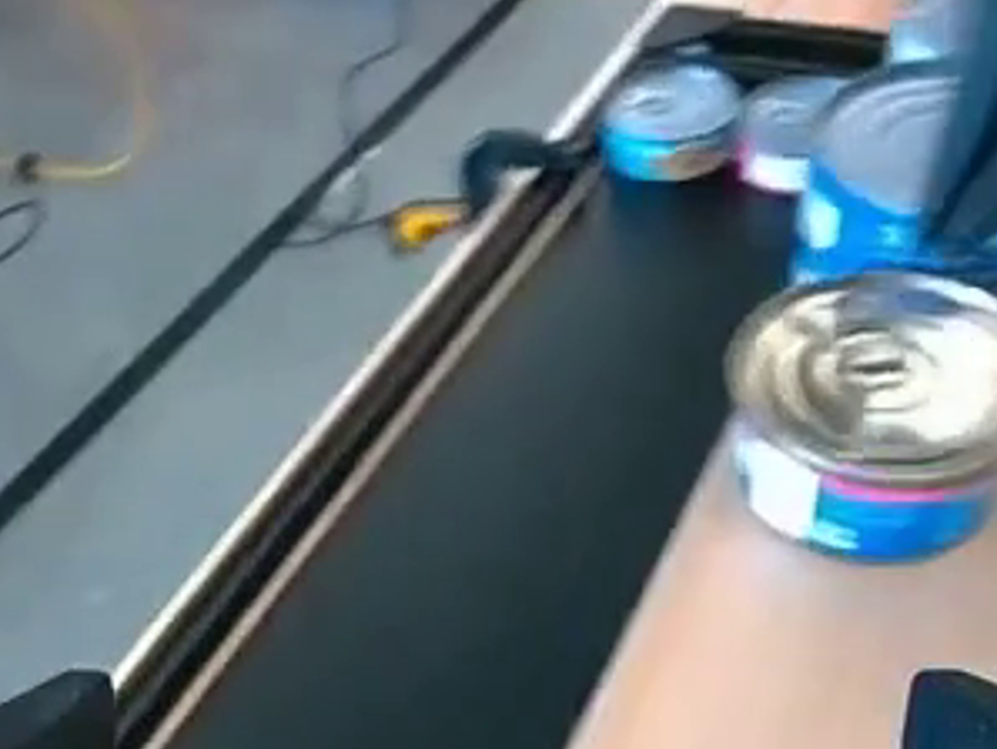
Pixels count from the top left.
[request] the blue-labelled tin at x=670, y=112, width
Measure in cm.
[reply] roughly 8.0 centimetres
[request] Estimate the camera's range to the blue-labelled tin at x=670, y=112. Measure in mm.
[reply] roughly 683 millimetres
